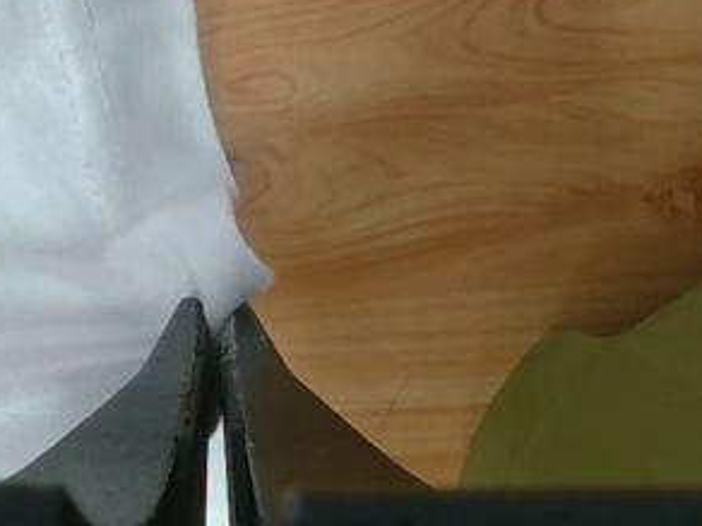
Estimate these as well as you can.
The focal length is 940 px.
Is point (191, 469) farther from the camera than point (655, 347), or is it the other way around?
My answer is point (655, 347).
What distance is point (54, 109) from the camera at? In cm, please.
Roughly 15.7 cm from the viewpoint.
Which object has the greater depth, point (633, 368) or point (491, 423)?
Farther: point (491, 423)
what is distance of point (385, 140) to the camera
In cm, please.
I'd estimate 18.4 cm.
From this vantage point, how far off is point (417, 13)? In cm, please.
About 17.9 cm from the camera.
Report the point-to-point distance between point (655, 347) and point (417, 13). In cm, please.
Around 7.5 cm, point to point.
